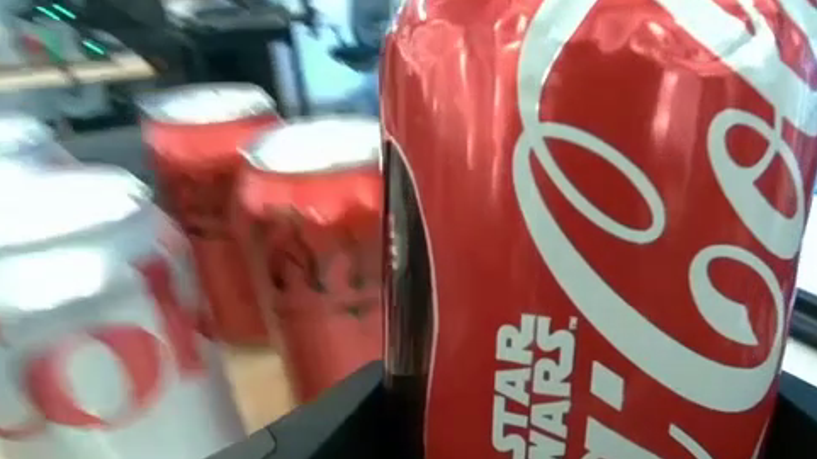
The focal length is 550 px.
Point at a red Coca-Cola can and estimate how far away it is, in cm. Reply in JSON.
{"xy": [607, 106], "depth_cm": 6.2}
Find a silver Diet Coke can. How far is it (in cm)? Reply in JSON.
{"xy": [78, 356], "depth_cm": 13.9}
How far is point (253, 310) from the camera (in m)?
0.278
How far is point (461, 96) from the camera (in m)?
0.066
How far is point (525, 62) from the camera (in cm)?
6.3
